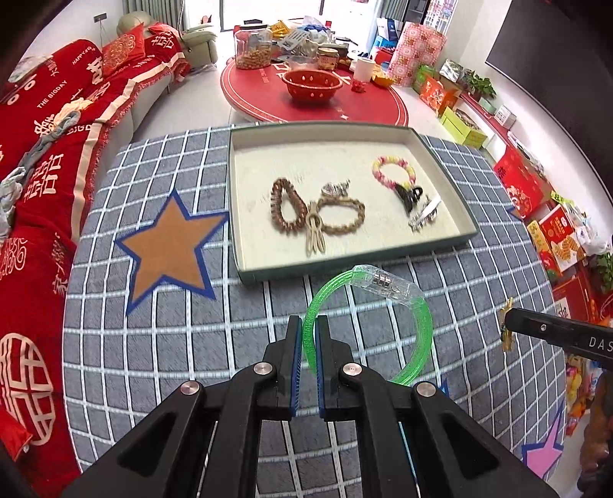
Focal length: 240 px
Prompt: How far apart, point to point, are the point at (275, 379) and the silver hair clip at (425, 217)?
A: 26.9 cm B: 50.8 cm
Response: A

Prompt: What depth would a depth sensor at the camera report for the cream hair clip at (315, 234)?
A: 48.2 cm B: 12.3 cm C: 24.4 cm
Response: C

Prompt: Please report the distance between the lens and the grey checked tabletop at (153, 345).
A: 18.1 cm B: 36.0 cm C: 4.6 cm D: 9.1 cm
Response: A

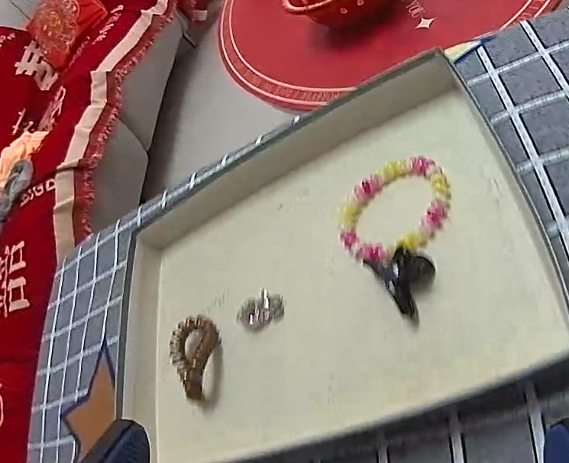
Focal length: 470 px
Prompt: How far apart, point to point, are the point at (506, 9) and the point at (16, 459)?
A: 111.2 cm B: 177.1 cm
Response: A

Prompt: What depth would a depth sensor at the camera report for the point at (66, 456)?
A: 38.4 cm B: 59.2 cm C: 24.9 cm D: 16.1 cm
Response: A

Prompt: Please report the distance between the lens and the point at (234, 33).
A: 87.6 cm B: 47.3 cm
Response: A

